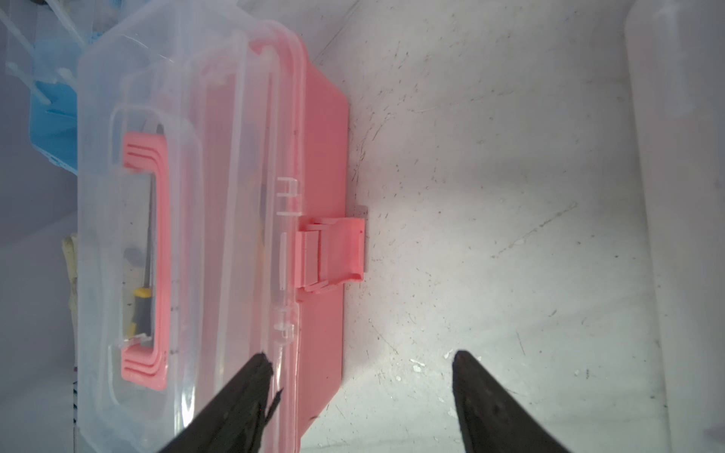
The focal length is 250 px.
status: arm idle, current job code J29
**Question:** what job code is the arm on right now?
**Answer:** the current job code is J29.

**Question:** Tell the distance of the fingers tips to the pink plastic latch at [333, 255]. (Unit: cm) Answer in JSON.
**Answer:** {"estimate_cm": 9.3}

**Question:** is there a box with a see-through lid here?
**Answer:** yes, there's a box with a clear lid on the left.

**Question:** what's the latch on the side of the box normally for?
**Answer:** keeping the lid shut

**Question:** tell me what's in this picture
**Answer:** a pink plastic box with a clear lid and a handle sits on a scuffed pale surface, with two dark gripper tips at the bottom and a whitish object along the right edge.

